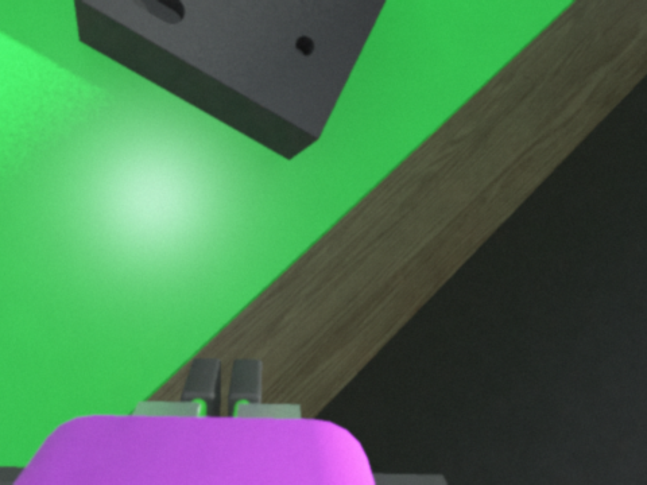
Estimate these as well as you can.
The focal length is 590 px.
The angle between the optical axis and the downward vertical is 20 degrees.
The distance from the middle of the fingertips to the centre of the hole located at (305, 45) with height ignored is 0.186 m.
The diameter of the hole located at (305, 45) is 0.012 m.
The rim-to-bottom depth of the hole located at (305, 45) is 0.019 m.
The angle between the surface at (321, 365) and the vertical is 90 degrees.
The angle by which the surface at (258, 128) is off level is 90 degrees.
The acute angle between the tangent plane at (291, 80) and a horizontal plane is 0 degrees.
